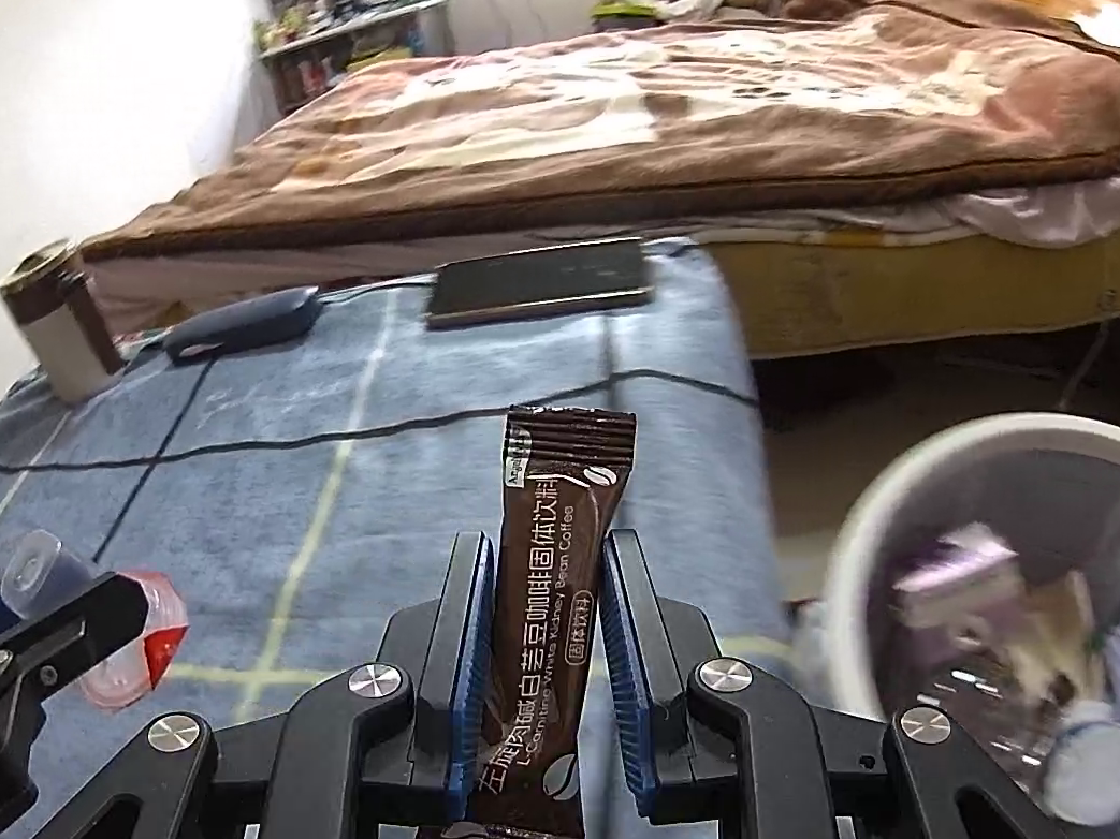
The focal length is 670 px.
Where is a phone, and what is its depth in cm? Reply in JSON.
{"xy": [584, 276], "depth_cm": 45.4}
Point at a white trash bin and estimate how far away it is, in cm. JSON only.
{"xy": [1079, 494], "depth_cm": 25.5}
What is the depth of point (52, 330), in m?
0.45
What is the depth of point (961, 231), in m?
0.67
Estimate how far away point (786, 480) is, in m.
0.94
